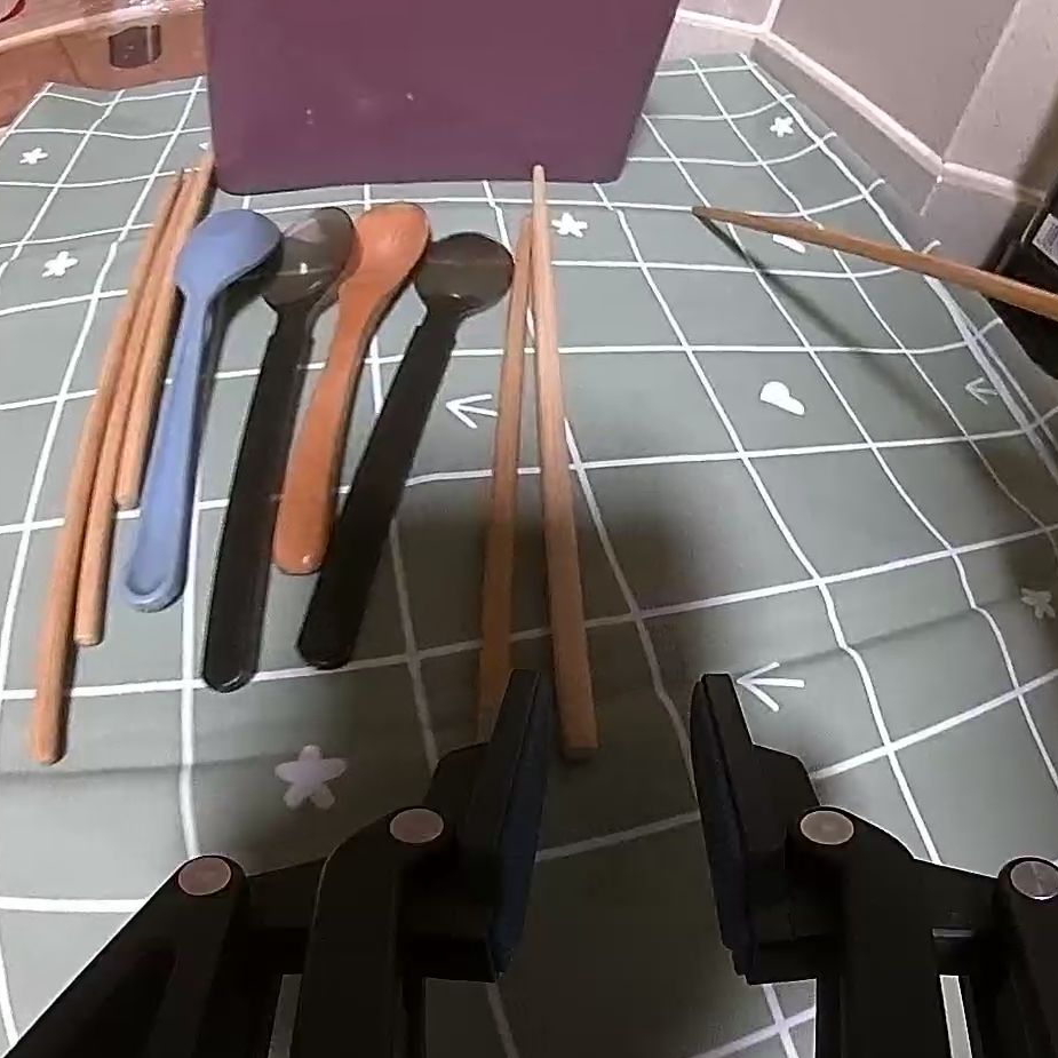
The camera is 13.4 cm above the table.
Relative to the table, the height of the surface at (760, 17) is 6.6 cm.
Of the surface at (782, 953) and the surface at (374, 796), the surface at (374, 796) is lower.
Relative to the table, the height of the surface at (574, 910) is 0.0 cm.
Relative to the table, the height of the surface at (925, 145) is 5.6 cm.
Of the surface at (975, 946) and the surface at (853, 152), the surface at (853, 152) is lower.
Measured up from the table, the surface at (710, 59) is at 3.3 cm.
